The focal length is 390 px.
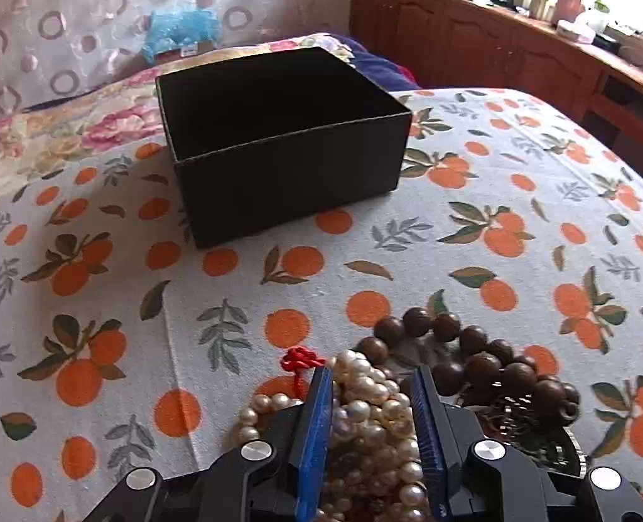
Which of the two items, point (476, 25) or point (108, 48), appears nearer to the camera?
point (476, 25)

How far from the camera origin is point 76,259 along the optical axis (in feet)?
0.647

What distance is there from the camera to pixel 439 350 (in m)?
0.165

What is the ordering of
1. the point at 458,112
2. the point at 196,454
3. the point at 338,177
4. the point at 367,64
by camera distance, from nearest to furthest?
the point at 196,454
the point at 338,177
the point at 458,112
the point at 367,64

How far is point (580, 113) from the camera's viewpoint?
1.034 meters

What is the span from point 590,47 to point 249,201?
4.764 feet

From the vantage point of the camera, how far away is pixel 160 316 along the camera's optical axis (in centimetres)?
17.4

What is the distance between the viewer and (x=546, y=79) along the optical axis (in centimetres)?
110.1

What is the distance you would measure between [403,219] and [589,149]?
0.259 metres

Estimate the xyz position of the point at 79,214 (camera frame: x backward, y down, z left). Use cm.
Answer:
(-22.3, -3.3, 16.5)

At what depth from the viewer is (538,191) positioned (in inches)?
9.91

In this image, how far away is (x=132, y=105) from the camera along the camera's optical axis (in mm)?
989

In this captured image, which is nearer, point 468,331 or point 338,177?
point 468,331

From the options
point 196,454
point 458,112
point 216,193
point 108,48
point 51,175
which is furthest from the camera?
point 108,48

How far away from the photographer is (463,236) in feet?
0.704

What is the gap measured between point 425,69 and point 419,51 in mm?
100

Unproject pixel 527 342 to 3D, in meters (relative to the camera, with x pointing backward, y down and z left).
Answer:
(-0.167, 0.040, -0.100)

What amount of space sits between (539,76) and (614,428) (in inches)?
55.02

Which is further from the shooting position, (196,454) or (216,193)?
(216,193)

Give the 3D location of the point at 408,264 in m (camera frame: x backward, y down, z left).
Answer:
(-0.199, 0.002, -0.045)

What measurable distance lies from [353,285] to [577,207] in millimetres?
192

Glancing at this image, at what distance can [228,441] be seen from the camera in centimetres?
13.6

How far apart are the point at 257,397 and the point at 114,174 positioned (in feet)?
0.667
